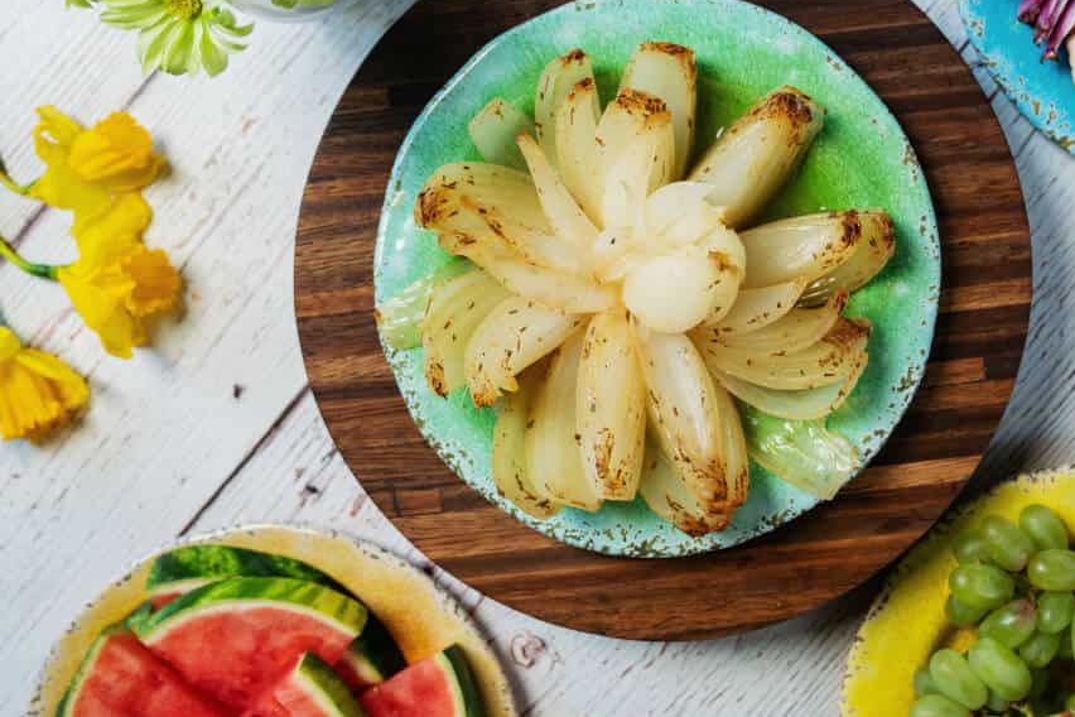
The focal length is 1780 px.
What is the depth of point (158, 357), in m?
0.752
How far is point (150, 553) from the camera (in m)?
0.750
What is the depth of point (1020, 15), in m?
0.693
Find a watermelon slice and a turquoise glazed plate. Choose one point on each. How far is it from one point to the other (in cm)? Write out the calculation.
Watermelon slice: pixel (252, 562), depth ≈ 73.8 cm
Turquoise glazed plate: pixel (727, 91), depth ≈ 67.2 cm
Difference in the image plane ≈ 27.1 cm
Depth difference = 73.8 - 67.2 = 6.6 cm
Total distance = √(difference in the image plane² + depth difference²) = √(27.1² + 6.6²) = 27.9 cm
